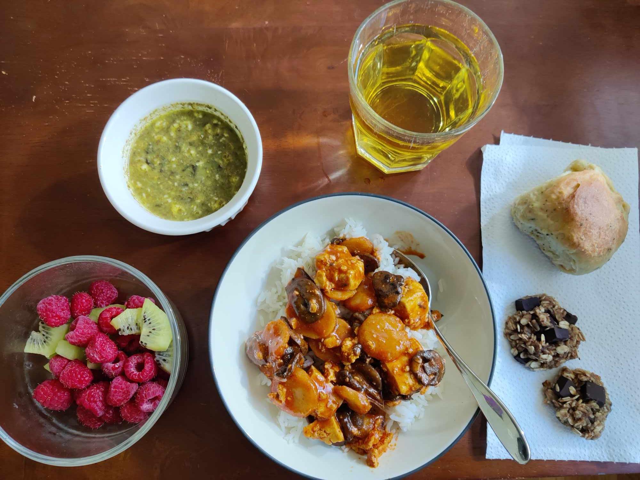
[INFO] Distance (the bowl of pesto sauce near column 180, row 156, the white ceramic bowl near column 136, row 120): 0.038 meters
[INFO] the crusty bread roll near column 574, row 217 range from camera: 0.376 meters
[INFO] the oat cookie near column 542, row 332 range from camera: 0.383 meters
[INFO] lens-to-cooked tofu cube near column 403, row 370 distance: 0.339 meters
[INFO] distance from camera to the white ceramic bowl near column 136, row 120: 0.364 meters
